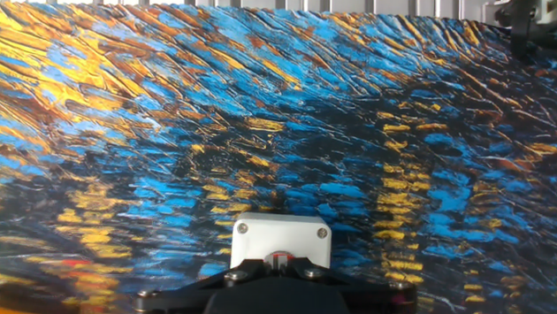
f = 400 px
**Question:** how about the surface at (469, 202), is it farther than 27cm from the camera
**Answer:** Yes

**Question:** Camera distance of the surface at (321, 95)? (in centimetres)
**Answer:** It's roughly 36.2cm from the lens.

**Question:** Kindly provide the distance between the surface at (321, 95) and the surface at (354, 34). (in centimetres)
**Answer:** roughly 6.2cm

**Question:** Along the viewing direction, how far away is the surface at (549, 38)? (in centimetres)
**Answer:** 33.1cm.

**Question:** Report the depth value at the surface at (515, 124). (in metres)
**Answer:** Close to 0.365m.

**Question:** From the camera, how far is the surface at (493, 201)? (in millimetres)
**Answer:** About 368mm.

